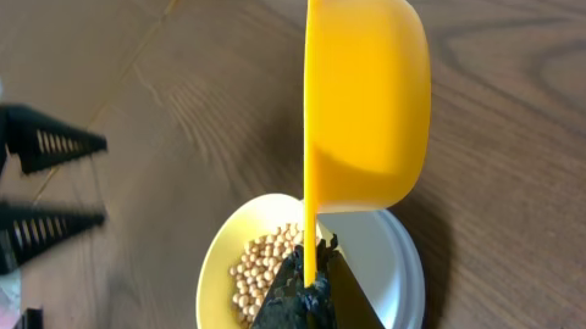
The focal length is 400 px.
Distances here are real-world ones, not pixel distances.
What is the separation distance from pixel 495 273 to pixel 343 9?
0.744 ft

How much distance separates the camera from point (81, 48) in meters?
0.850

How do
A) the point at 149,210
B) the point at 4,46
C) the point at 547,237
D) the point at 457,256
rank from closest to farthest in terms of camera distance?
the point at 547,237
the point at 457,256
the point at 149,210
the point at 4,46

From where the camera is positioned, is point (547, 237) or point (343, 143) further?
point (547, 237)

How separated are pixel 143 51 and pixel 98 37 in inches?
3.76

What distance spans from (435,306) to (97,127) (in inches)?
32.44

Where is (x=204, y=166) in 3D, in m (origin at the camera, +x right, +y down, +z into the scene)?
(-0.117, 0.002, 0.530)

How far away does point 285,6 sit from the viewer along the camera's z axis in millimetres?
570

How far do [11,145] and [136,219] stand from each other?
26.5 cm

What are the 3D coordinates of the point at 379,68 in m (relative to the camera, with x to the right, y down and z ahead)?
(0.019, -0.022, 0.088)

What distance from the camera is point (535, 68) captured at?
0.288m

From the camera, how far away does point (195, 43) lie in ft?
2.373

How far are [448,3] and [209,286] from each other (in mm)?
333

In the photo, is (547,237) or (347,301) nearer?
(347,301)

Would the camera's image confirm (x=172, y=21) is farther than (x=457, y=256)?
Yes

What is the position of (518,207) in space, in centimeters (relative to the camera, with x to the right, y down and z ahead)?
(14.9, 2.9, 26.0)

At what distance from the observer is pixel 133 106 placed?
2.584 feet

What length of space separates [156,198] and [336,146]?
0.534m

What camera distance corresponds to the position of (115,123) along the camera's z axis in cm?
81.4

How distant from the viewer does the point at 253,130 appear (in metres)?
0.490

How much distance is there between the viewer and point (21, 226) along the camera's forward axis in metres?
0.276

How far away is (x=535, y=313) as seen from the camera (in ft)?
0.759

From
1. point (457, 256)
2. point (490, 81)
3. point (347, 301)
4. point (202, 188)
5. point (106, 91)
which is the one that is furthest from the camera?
point (106, 91)
